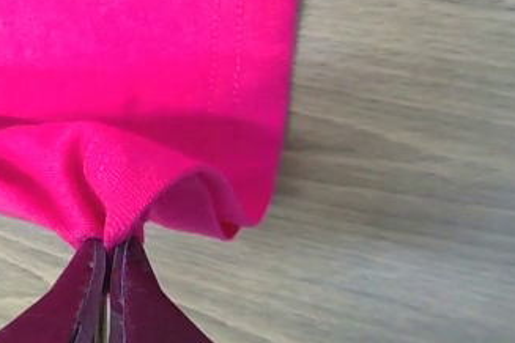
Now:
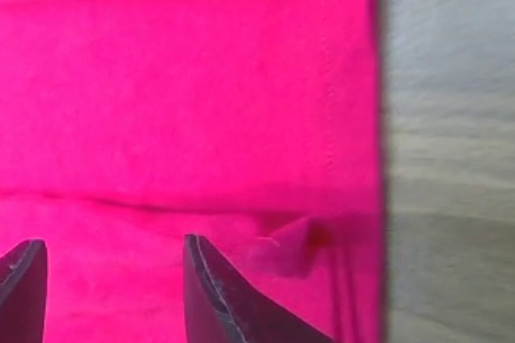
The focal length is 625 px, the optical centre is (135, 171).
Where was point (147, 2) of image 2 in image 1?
out of view
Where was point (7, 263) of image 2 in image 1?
on the gripper
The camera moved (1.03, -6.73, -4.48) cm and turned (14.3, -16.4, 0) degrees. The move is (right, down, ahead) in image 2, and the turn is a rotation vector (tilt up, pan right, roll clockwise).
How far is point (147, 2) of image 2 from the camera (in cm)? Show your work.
Same point in image 1: out of view, so can't triangulate
Depth by eye ≈ 22.1 cm
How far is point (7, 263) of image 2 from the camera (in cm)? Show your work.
Same point in image 1: it moves with the camera, so can't triangulate
Depth by eye ≈ 12.5 cm
